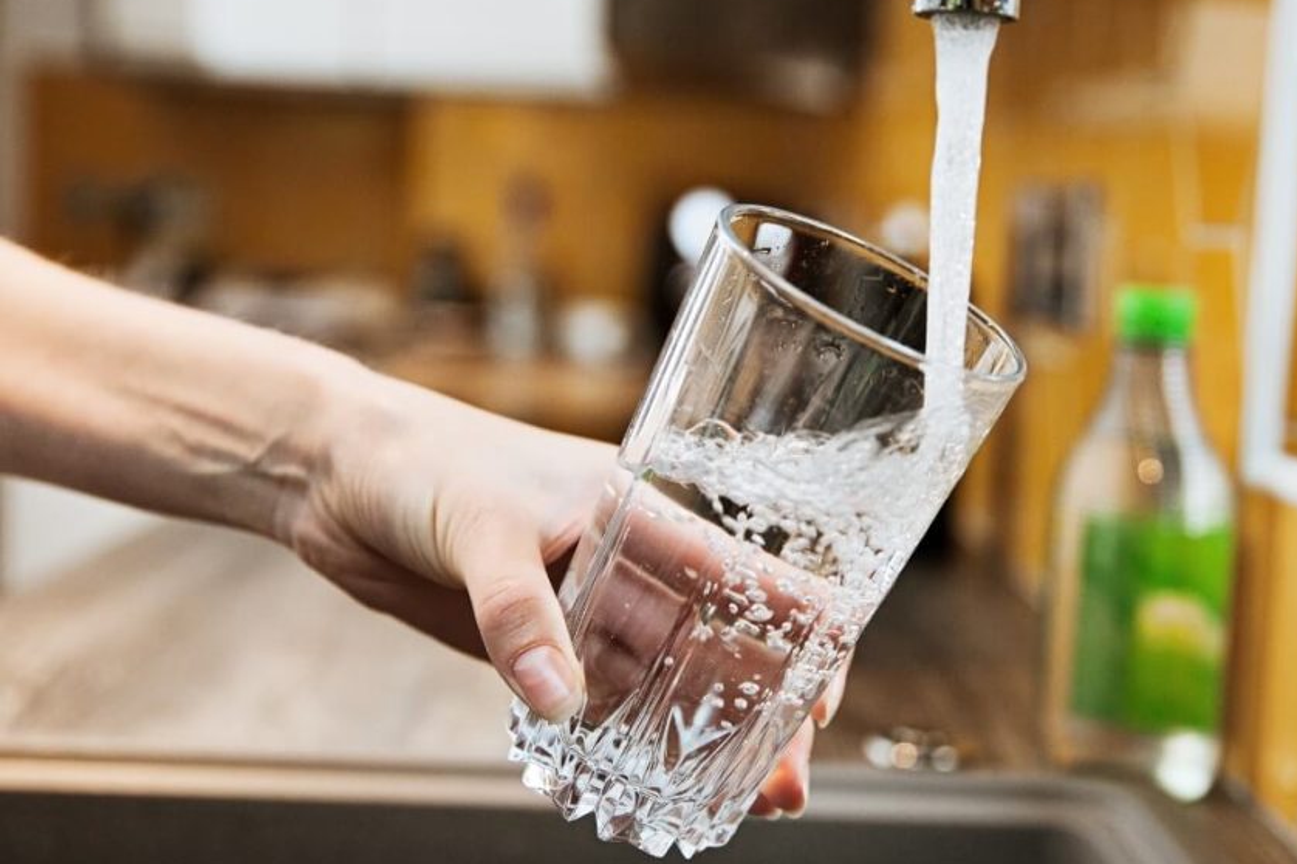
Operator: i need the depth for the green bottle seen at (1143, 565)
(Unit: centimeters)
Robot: 116.6
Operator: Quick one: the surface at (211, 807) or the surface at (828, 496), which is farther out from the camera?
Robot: surface at (211, 807)
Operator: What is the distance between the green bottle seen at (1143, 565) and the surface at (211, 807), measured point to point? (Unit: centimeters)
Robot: 42.8
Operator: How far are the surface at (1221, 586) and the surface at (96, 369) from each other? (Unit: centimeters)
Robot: 50.2
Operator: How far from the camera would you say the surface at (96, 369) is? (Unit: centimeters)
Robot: 105.8
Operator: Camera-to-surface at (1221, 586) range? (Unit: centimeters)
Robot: 115.5
